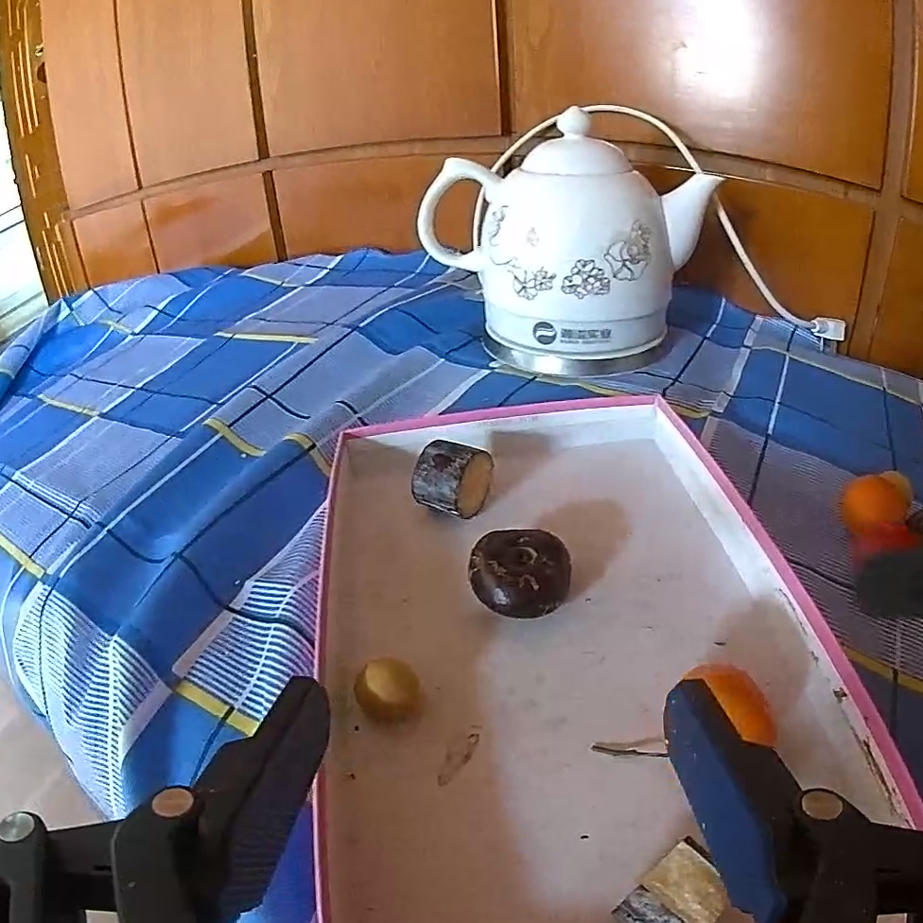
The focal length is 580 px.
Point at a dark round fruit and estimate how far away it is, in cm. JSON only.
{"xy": [517, 568], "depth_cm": 23.2}
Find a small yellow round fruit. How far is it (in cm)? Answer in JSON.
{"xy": [386, 687], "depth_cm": 19.7}
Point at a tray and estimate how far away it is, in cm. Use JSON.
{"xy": [480, 845], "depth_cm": 17.1}
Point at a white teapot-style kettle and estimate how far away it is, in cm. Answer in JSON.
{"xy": [575, 256], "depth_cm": 35.9}
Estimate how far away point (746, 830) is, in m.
0.073
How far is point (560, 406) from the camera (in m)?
0.323
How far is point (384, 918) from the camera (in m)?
0.152
